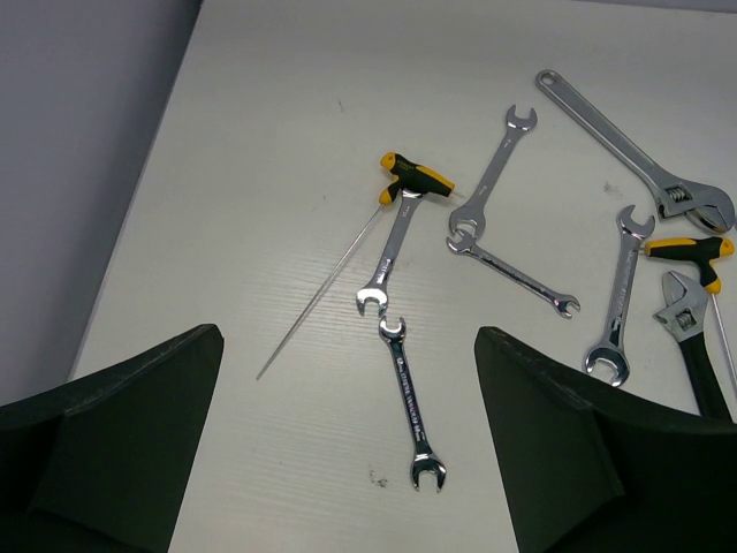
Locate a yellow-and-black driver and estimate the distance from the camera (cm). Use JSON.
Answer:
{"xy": [413, 179], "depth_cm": 43.4}

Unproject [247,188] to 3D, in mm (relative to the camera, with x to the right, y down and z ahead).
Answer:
(-117, -97, 455)

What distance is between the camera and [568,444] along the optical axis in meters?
0.08

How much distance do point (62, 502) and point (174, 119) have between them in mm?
493

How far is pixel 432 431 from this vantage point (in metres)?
0.37

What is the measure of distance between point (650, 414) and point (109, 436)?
9.8 cm

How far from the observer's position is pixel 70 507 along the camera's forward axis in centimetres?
7.5

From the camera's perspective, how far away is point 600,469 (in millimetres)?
72

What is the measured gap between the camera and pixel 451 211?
0.44 m

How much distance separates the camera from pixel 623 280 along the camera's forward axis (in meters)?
0.41

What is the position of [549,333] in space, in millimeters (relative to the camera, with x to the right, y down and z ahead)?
(166, 44, 398)

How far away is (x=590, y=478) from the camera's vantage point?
7.5cm

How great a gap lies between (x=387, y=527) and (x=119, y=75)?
1.636ft

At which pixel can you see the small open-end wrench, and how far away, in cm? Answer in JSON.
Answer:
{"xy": [411, 403], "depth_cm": 37.9}

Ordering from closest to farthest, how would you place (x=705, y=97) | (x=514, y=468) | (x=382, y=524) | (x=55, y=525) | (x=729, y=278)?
(x=55, y=525) → (x=514, y=468) → (x=382, y=524) → (x=729, y=278) → (x=705, y=97)

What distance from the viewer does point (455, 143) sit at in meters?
0.47

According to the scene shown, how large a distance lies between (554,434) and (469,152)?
0.41 m

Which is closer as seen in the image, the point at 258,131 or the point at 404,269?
the point at 404,269

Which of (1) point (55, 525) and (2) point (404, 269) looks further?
(2) point (404, 269)
